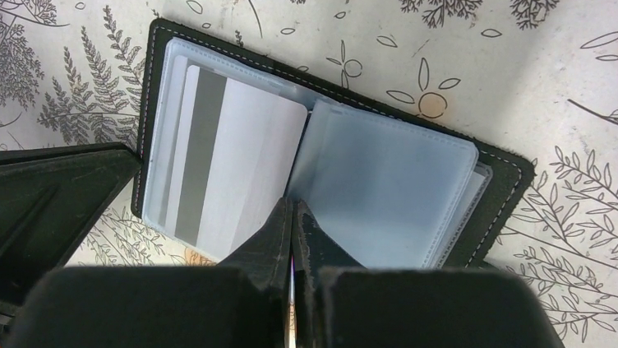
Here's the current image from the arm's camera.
To reach the black card holder at pixel [513, 169], the hand has to go right.
